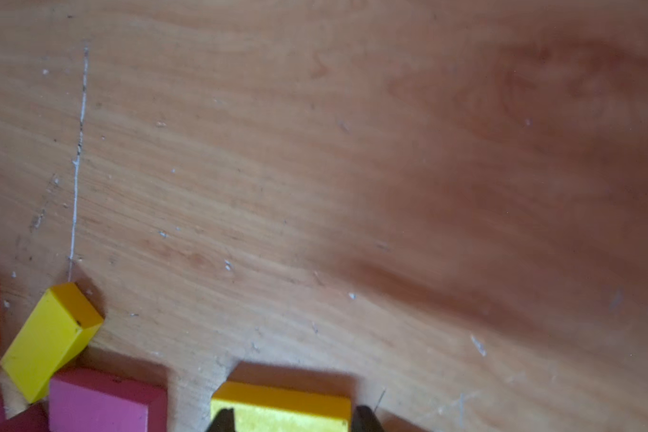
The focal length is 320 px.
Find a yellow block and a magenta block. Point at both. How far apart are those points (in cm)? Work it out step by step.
Yellow block: pixel (58, 330), depth ≈ 16.6 cm
Magenta block: pixel (109, 411), depth ≈ 16.1 cm
Offset in the image plane ≈ 4.7 cm
Depth offset = 16.6 - 16.1 = 0.5 cm
Straight-line distance = √(offset in the image plane² + depth offset²) = √(4.7² + 0.5²) = 4.7 cm
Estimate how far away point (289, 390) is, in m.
0.145
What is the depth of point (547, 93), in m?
0.113
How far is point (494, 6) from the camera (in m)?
0.116
